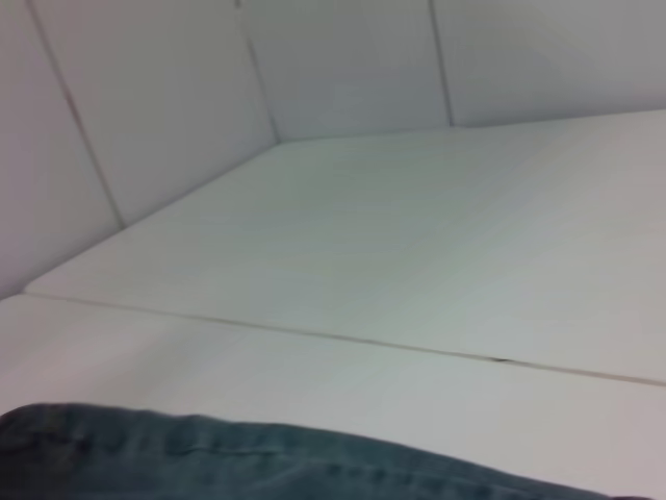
### Which is nearer to the camera, would you say: the pale tiled wall at 343,63 or pixel 186,256?
Pixel 186,256

### Compared with pixel 351,236, is pixel 247,319 farther from the camera?
No

### How distant is pixel 460,103 from the pale tiled wall at 343,63?
8.6 inches

### Which is the closer of the two, pixel 317,427 or pixel 169,17?
Pixel 317,427

### Is it the case that pixel 460,103 is closer to the camera than pixel 280,226?
No

